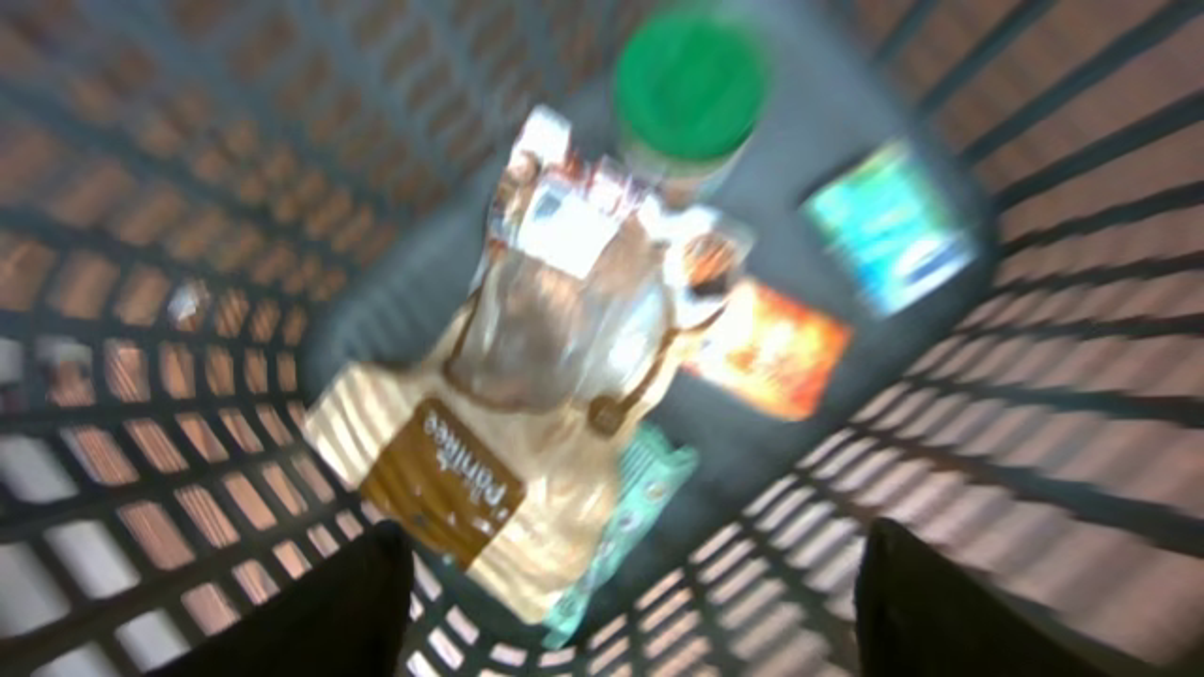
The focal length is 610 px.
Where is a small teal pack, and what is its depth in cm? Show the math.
Position in the image: (879, 209)
Edges: (849, 169), (932, 290)
Size in the image = sqrt((932 - 849)^2 + (290 - 169)^2) = 147 px
Actual size ≈ 7.5 cm
Distance = focal length * actual size / size in the image = 610 * 7.5 / 147 = 31.1 cm
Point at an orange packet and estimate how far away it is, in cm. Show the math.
Position in the image: (772, 346)
Edges: (713, 323), (827, 380)
Size in the image = sqrt((827 - 713)^2 + (380 - 323)^2) = 127 px
Actual size ≈ 6.4 cm
Distance = focal length * actual size / size in the image = 610 * 6.4 / 127 = 30.7 cm
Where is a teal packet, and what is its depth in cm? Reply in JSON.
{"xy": [659, 467], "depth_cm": 31.3}
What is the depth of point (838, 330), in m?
0.310
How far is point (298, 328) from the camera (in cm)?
32.3
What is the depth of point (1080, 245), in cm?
26.8
